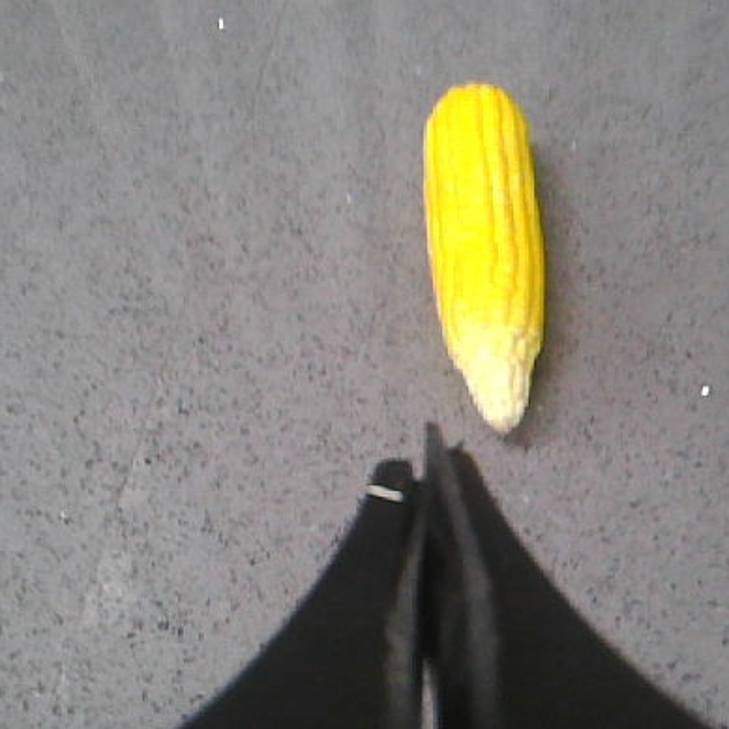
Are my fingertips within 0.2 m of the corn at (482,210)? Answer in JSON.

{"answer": false}

